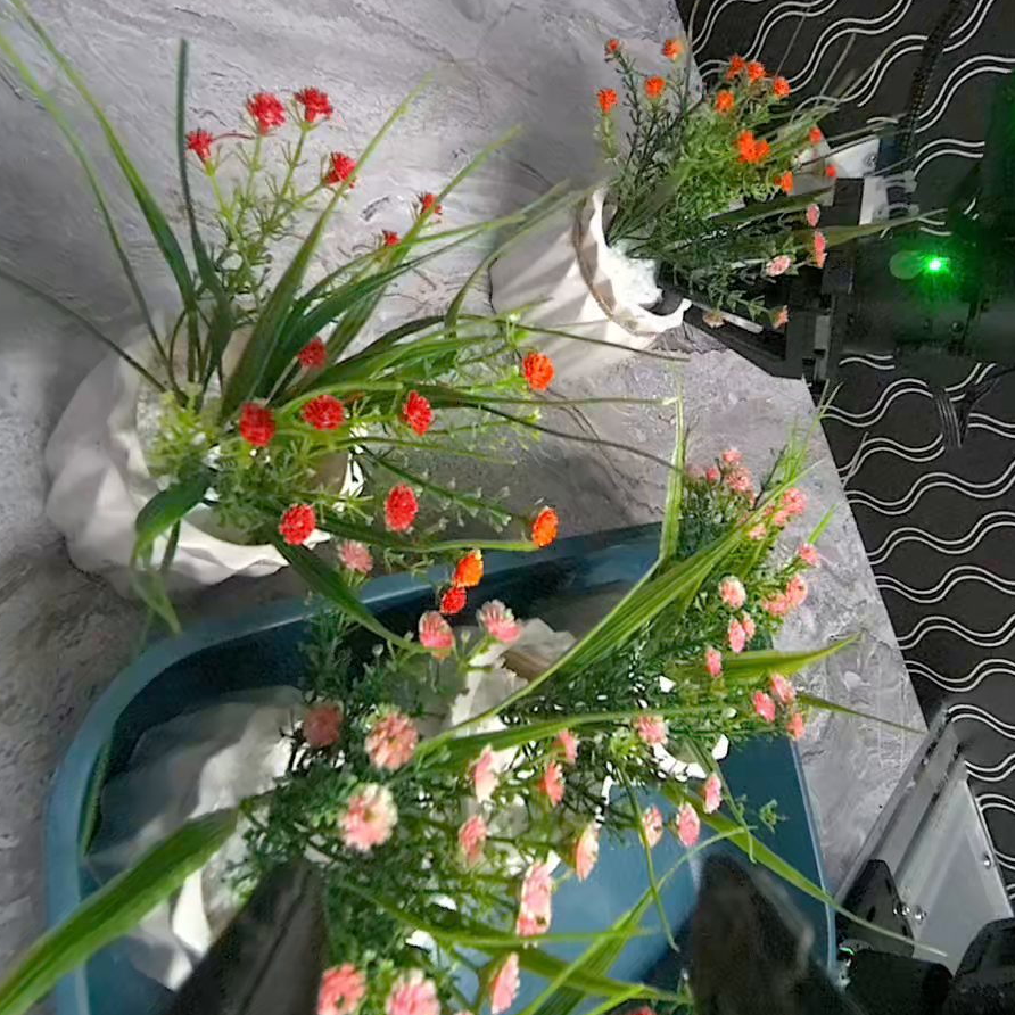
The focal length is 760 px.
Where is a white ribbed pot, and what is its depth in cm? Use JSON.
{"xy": [570, 282], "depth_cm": 41.6}
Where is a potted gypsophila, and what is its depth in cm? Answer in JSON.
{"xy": [252, 430], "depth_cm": 15.6}
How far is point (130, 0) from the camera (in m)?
0.33
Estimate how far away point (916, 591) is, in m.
0.71
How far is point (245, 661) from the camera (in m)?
0.25
